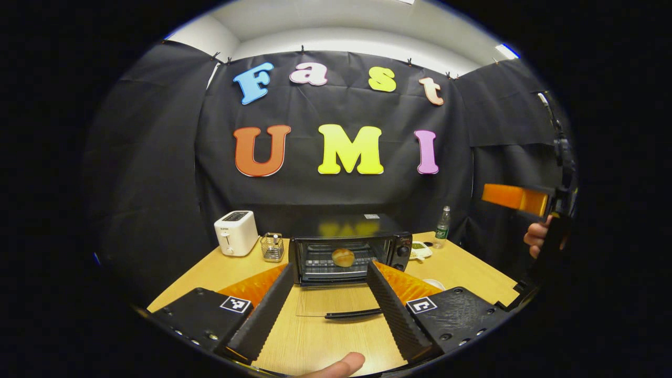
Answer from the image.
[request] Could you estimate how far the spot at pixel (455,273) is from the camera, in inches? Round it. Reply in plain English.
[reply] The range from the camera to the spot at pixel (455,273) is 15in.
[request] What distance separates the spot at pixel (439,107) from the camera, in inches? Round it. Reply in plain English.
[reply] The spot at pixel (439,107) is at a depth of 31in.
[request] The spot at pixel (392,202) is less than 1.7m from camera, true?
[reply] yes
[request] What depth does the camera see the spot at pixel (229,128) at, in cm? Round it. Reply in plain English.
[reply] The range from the camera to the spot at pixel (229,128) is 71cm.
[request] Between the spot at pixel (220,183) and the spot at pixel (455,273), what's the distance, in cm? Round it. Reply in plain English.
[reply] From the spot at pixel (220,183) to the spot at pixel (455,273) it is 112cm.
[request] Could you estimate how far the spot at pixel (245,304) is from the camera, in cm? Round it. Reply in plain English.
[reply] Measured from the camera, the spot at pixel (245,304) is 6cm away.
